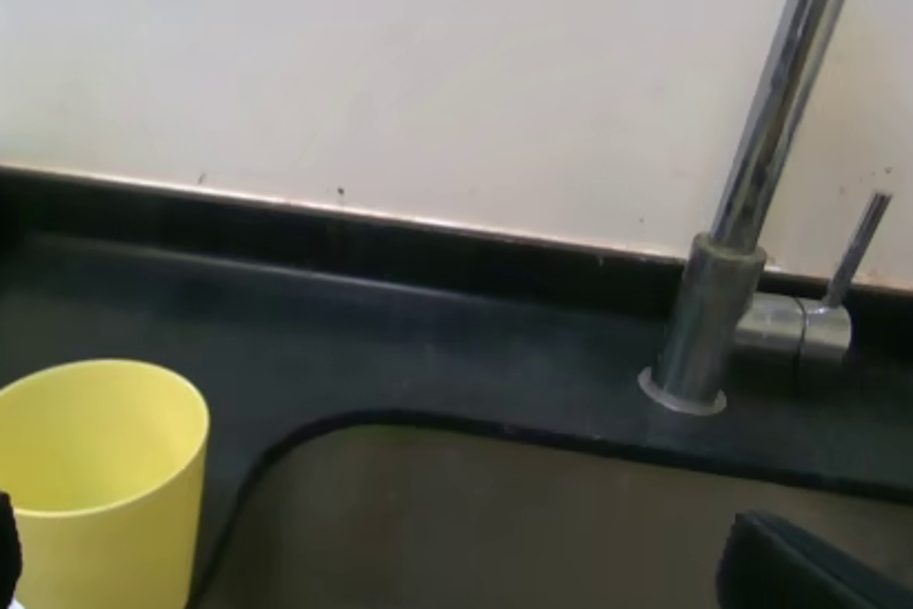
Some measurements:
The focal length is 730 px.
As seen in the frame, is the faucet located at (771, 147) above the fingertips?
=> yes
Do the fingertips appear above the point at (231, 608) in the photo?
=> yes
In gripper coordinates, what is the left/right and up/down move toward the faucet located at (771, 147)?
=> 18.4cm to the right / 3.1cm down
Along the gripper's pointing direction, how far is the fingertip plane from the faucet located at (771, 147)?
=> 26.8cm
